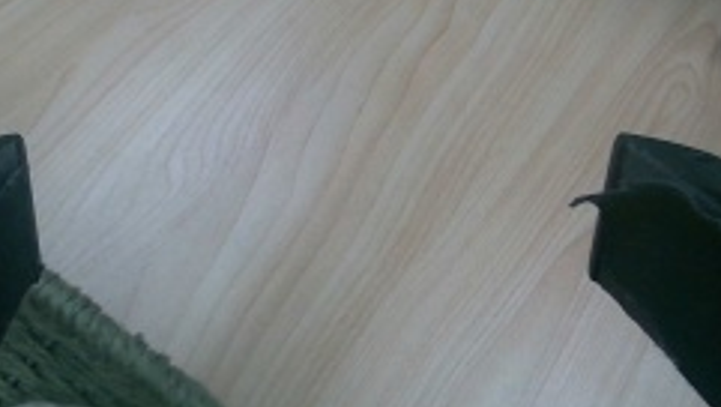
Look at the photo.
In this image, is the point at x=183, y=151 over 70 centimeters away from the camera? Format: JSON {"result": false}
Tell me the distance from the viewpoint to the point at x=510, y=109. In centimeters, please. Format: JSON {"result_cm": 32.0}
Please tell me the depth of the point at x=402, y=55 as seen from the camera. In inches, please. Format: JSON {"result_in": 12.8}
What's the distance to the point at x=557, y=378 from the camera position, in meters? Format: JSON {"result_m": 0.262}
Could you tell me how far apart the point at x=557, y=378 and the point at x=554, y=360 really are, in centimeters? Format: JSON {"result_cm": 0.7}
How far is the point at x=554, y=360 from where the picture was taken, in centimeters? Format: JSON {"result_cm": 26.5}
